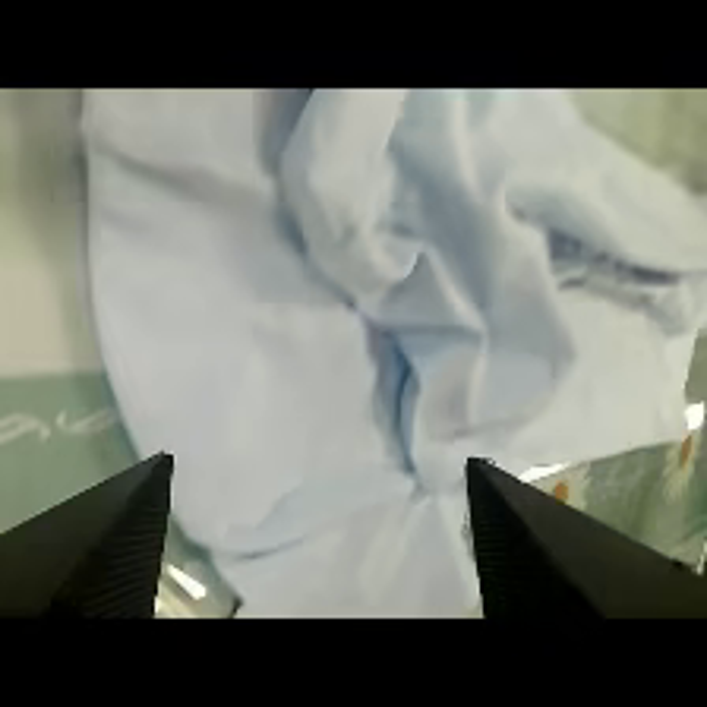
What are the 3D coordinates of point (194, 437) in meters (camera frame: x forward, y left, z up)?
(0.298, 0.053, -0.028)

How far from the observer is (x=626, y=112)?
1.835 feet

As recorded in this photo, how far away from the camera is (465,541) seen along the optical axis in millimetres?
473

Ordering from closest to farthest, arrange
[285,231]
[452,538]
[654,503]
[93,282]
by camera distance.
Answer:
[93,282]
[285,231]
[452,538]
[654,503]

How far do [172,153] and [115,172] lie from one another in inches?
0.98

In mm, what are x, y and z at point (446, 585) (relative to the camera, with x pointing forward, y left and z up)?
(470, -73, -136)

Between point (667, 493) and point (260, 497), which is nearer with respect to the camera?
point (260, 497)

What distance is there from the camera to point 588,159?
510mm

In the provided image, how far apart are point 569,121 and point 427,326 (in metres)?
0.185

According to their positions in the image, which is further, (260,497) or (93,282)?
(260,497)

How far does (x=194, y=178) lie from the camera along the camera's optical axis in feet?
0.917

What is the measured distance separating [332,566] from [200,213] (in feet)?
0.626

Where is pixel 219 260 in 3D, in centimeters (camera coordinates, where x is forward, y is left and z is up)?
(29.4, 4.2, 4.1)

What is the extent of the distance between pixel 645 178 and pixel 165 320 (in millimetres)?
450

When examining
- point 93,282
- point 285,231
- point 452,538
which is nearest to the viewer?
point 93,282

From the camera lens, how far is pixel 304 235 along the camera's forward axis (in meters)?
0.327

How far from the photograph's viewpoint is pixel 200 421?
0.299 metres

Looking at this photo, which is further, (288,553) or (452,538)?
(452,538)

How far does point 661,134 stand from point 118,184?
1.671 feet

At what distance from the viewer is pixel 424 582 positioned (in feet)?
1.476

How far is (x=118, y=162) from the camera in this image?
0.839ft

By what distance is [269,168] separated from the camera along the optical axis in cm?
30.7
